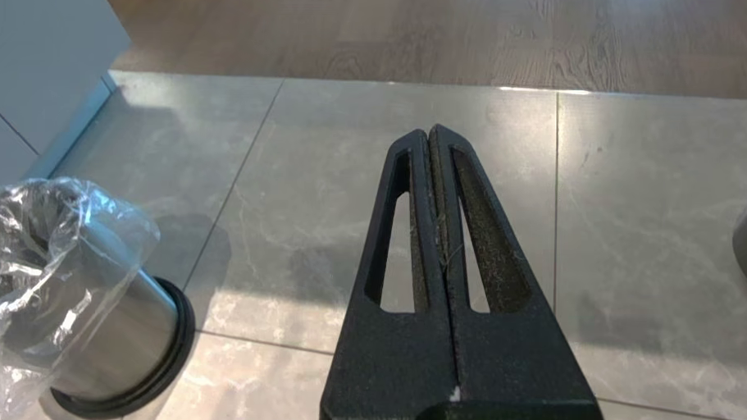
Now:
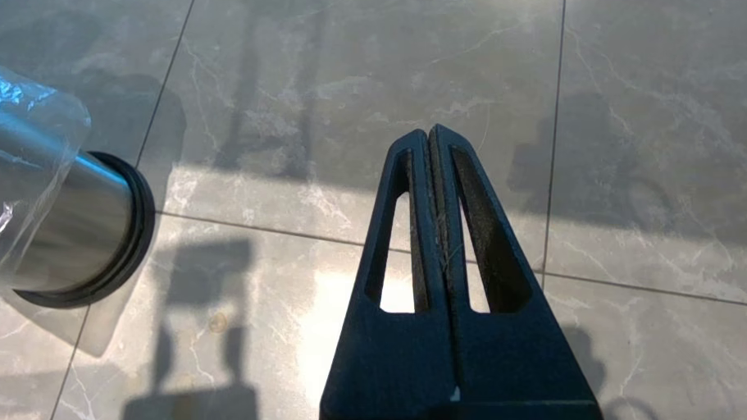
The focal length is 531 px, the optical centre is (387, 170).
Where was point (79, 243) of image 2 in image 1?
[128, 347]
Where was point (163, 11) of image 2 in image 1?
[222, 164]
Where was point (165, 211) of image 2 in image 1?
[204, 329]
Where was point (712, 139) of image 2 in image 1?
[698, 269]
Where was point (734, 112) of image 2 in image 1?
[715, 246]
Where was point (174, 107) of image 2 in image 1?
[222, 241]
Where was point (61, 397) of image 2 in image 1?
out of view
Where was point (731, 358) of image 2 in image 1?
out of view
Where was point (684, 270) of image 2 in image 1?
[688, 389]
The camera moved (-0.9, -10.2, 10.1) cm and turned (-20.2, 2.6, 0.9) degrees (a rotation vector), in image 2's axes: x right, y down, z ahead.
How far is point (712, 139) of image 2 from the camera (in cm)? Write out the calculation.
Same point in image 1: (698, 269)
Lens distortion: small
With the camera's turn undone = (698, 269) rotated by (20.2, -2.6, -0.9) degrees = (666, 75)
Parallax in y = 75 - 139 = -64 px
Pixels from centre = 75 - 170 = -95 px
Depth = (focal length * move down - pixels from centre * move ahead) / parallax = (531 * (-10.2) - (-95) * 10.1) / (-64) = (-5416.2 - (-959.5)) / (-64) = -4456.7 / (-64) = 69.6 cm
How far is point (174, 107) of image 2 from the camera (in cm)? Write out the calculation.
Same point in image 1: (222, 241)
Lens distortion: small
With the camera's turn undone = (222, 241) rotated by (20.2, -2.6, -0.9) degrees = (192, 54)
Parallax in y = 54 - 107 = -53 px
Pixels from centre = 54 - 170 = -116 px
Depth = (focal length * move down - pixels from centre * move ahead) / parallax = (531 * (-10.2) - (-116) * 10.1) / (-53) = (-5416.2 - (-1171.6)) / (-53) = -4244.6 / (-53) = 80.1 cm
